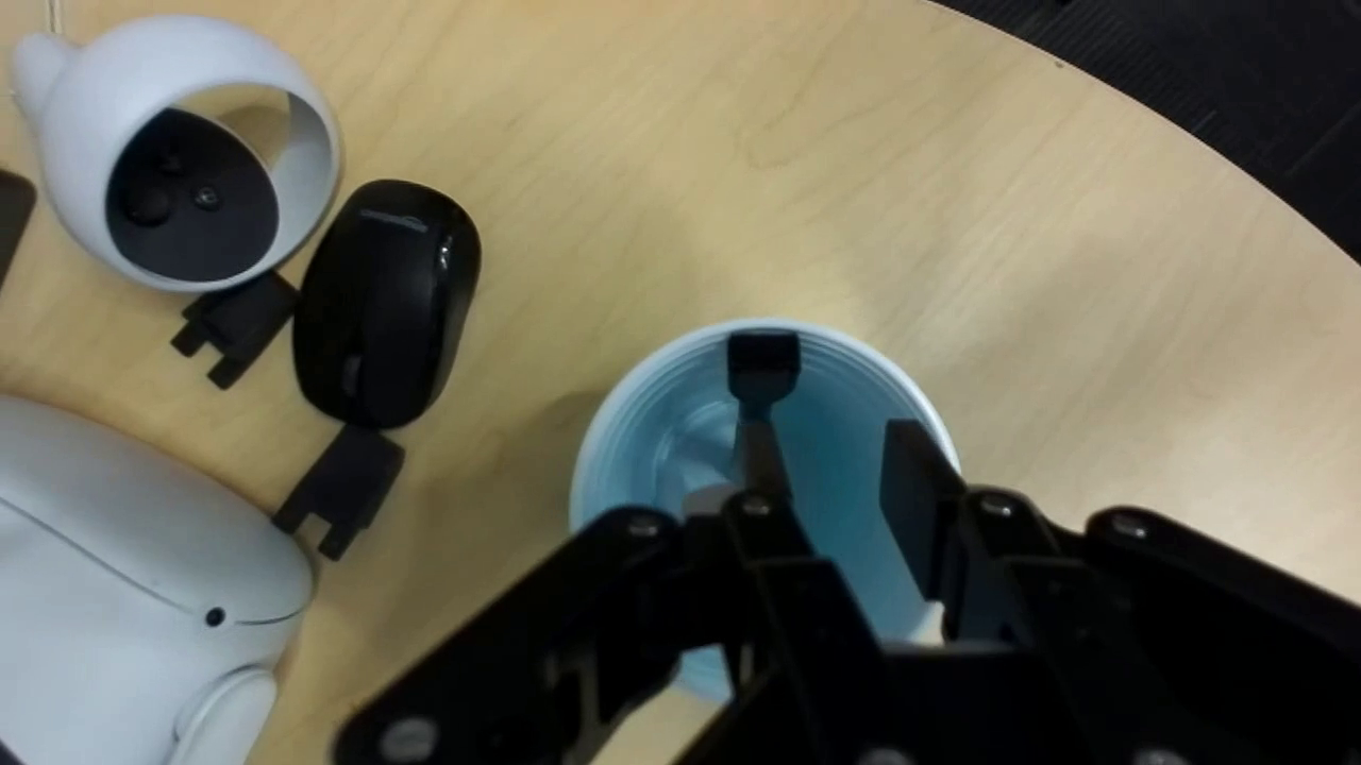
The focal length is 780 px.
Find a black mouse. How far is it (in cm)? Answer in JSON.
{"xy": [389, 279], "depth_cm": 28.7}
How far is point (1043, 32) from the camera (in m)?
1.065
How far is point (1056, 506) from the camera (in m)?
0.309
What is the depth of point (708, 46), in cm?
32.3
